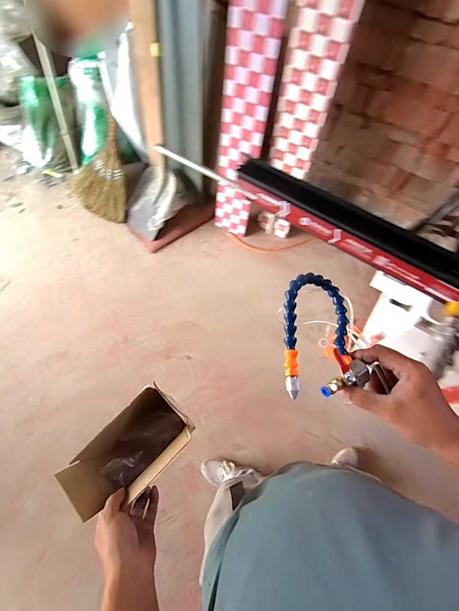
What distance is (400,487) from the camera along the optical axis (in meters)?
1.262

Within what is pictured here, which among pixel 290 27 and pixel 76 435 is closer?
pixel 290 27

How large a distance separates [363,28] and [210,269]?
118.3 centimetres

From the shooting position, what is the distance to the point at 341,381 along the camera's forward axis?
368mm

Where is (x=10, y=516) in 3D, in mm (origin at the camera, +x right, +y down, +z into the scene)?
(-977, 941, 1323)

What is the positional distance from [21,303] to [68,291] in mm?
273

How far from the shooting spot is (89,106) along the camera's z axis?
5.905 feet

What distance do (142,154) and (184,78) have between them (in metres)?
0.724

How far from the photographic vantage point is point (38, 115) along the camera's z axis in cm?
176.6

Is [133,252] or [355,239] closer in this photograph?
[355,239]

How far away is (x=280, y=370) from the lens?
4.990 ft

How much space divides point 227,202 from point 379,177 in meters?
0.794

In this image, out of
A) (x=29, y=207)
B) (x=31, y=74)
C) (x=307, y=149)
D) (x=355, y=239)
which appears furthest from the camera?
(x=29, y=207)

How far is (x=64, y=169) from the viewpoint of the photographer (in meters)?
2.001

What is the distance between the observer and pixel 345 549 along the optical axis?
0.799ft

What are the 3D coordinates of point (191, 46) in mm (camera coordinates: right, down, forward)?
(-159, -1080, 1233)

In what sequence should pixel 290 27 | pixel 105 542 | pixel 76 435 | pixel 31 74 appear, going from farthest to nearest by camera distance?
pixel 31 74 → pixel 76 435 → pixel 290 27 → pixel 105 542

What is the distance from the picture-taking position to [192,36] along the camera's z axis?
1.206 m

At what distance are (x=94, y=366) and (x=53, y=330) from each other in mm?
317

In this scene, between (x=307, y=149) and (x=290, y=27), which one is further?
(x=307, y=149)

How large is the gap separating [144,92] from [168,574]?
2193 mm

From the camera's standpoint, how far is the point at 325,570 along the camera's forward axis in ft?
0.758

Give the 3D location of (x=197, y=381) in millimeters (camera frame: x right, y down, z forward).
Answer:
(-164, 389, 1515)
